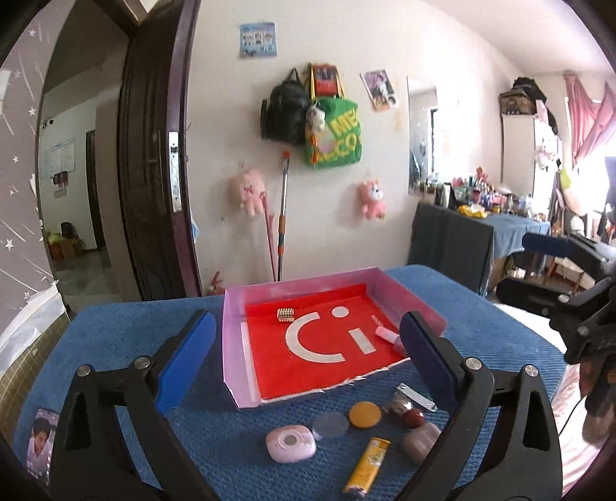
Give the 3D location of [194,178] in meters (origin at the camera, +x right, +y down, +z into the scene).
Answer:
(-0.616, -0.371, 1.174)

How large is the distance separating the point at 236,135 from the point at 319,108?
1.533 feet

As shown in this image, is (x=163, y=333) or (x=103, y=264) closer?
(x=163, y=333)

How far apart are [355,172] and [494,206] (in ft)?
3.868

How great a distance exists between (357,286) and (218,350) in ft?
0.987

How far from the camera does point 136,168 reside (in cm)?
74.3

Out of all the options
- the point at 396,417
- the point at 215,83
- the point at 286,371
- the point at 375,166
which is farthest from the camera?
the point at 375,166

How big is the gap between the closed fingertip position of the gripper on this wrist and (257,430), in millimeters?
208

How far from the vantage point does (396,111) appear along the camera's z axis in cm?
132.0

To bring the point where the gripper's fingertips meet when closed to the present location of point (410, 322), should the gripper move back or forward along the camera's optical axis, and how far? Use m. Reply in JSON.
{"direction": "back", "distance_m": 0.035}

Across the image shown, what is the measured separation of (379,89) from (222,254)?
4.724ft

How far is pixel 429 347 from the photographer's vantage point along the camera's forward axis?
77 millimetres

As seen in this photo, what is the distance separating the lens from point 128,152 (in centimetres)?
79.1

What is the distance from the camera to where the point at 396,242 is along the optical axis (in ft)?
5.307

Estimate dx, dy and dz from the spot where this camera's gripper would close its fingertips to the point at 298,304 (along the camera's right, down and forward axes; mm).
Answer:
(-15, 79, 324)

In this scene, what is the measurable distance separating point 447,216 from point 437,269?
36.6 centimetres

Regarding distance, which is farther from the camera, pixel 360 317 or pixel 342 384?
pixel 360 317

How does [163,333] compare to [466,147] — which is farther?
[466,147]

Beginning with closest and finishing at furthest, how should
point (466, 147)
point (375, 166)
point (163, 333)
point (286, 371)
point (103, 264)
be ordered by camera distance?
point (286, 371) → point (163, 333) → point (375, 166) → point (466, 147) → point (103, 264)

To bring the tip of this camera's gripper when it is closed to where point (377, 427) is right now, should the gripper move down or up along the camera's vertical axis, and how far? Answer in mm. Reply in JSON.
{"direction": "down", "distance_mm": 181}

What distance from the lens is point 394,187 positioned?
148.2 centimetres

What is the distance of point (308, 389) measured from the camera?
0.275 m

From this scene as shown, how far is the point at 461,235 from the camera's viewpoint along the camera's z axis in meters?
1.172

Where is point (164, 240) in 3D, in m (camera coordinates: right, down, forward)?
(-0.464, -0.019, 0.685)

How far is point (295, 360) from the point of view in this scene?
1.088 feet

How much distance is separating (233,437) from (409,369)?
0.259 meters

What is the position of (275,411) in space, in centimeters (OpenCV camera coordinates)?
(-3.8, 20.7, 24.3)
